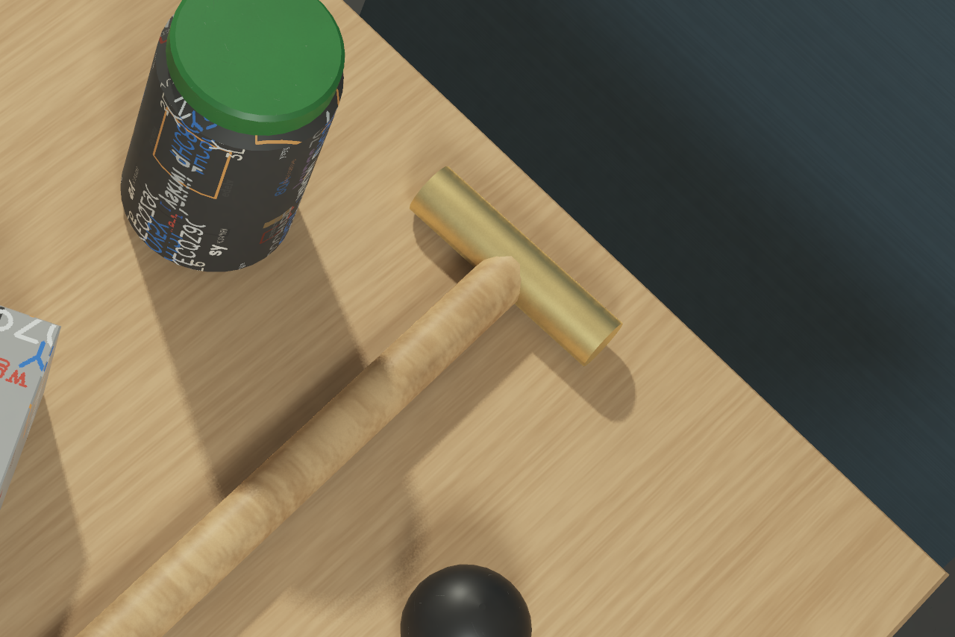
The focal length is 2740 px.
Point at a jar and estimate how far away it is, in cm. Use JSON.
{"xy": [231, 128], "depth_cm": 113.6}
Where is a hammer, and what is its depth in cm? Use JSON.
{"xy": [371, 399], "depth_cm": 120.6}
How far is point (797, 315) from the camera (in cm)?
169.6
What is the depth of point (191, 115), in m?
1.140
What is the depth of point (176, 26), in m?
1.138
